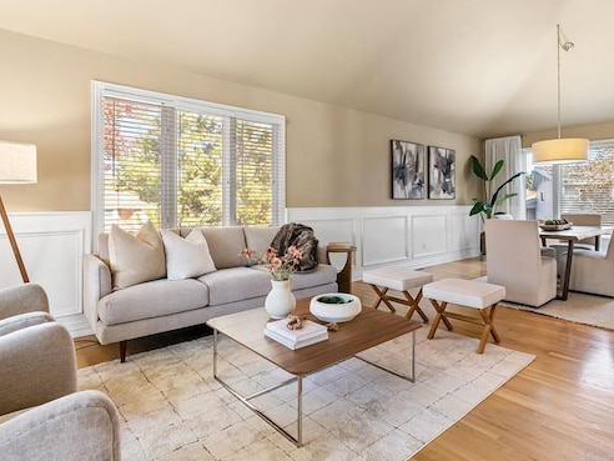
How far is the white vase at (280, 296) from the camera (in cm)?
220.9
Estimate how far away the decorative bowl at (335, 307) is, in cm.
217.6
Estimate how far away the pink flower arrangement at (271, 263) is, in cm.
220.7
